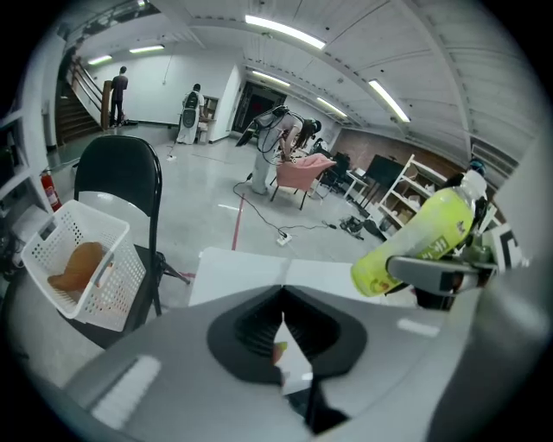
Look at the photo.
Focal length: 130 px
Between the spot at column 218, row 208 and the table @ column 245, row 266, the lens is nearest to the table @ column 245, row 266.
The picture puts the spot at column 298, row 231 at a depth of 5.0 feet.
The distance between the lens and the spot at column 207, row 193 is 4.7 feet.
